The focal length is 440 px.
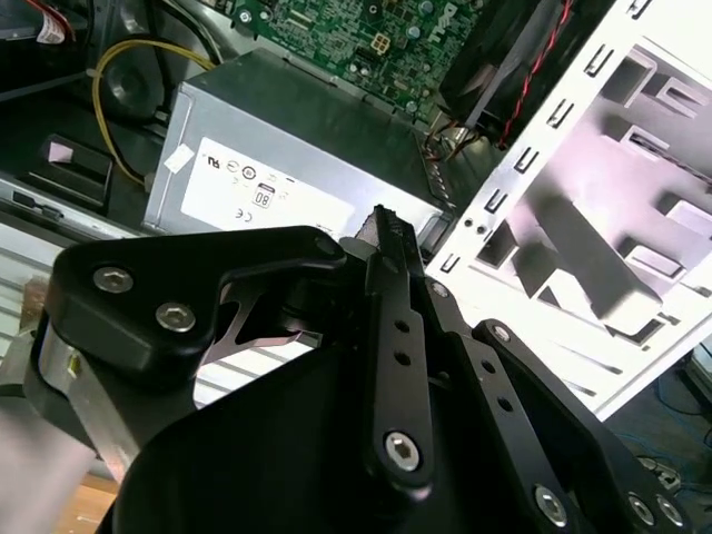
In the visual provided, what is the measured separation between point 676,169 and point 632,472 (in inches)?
14.03

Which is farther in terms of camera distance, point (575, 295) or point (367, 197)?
point (575, 295)

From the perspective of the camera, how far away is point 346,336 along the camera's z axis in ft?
0.348

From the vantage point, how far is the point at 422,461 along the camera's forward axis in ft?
0.215

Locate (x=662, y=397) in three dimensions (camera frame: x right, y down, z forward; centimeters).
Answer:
(114.2, 49.9, 161.8)

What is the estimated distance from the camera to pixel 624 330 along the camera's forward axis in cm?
26.8

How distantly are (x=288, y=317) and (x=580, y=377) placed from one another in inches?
18.70

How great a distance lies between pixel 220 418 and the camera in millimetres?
67

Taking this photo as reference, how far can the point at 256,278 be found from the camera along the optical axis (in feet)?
0.324

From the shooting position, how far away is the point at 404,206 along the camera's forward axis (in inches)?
8.51

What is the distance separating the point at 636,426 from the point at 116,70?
204.4 centimetres

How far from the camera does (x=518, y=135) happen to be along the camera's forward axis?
7.24 inches

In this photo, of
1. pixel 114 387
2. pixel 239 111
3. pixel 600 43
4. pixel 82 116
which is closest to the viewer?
pixel 114 387

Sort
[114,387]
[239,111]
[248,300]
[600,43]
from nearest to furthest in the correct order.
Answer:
[114,387] → [248,300] → [600,43] → [239,111]

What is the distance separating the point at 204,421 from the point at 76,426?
0.038 meters

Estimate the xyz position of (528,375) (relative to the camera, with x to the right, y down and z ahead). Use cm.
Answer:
(4.3, 2.7, 10.7)

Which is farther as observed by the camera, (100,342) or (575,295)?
(575,295)

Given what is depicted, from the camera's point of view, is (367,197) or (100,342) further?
(367,197)

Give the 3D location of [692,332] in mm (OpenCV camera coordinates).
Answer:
(347, 71, 448)

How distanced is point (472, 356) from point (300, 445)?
0.045m

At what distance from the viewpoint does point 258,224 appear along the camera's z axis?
0.736 ft

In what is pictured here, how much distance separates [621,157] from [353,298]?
0.330 metres

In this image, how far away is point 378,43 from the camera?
0.981 ft
